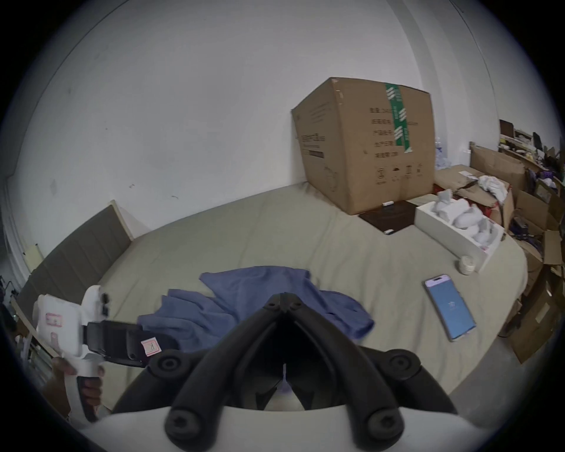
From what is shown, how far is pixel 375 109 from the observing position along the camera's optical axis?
0.43 m

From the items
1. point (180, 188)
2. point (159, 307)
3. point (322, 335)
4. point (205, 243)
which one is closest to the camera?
point (322, 335)

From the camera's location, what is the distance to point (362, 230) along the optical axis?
1.656 ft

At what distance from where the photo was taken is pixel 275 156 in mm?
1049

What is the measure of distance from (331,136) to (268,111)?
23.47 inches

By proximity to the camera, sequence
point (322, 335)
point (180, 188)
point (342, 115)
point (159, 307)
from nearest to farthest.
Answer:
point (322, 335) < point (159, 307) < point (342, 115) < point (180, 188)

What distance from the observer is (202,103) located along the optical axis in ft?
2.60

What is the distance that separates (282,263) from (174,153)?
1.03 metres

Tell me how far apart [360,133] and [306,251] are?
0.43 metres

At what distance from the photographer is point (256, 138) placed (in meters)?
0.97

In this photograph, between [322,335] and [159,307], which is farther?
[159,307]

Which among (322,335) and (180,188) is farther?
(180,188)

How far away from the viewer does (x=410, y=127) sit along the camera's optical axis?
462mm

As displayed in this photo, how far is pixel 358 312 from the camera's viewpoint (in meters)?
0.27

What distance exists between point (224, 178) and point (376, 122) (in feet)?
3.07

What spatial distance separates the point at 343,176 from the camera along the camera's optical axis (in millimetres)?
577

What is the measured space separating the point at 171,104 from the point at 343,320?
136.5 cm

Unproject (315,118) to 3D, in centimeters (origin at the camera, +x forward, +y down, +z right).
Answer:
(63.0, -47.4, 14.3)

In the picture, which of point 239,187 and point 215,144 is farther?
point 239,187

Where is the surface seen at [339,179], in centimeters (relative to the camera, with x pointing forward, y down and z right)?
(61.4, -18.3, 22.4)

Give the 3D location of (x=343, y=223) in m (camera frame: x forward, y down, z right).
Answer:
(0.568, -0.010, 0.217)

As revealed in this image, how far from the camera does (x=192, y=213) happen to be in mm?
1116

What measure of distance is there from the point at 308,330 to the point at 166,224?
1.38 m
